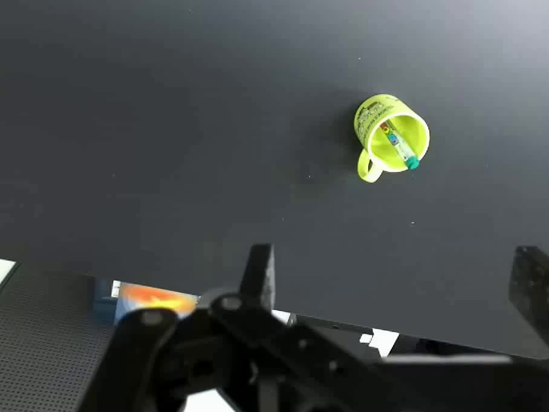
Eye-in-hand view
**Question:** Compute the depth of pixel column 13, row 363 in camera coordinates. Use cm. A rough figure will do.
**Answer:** About 106 cm.

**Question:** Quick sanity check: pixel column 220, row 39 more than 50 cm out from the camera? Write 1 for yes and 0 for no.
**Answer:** 1

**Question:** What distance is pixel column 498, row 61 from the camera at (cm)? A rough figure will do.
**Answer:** About 65 cm.

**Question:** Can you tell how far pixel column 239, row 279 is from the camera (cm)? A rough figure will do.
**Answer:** About 81 cm.

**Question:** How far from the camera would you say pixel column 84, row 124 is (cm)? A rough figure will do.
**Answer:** About 66 cm.

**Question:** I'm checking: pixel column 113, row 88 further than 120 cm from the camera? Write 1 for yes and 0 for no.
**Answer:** 0

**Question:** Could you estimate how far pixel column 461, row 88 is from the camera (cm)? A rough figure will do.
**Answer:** About 66 cm.

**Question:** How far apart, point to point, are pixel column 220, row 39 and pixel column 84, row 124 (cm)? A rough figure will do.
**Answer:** About 23 cm.

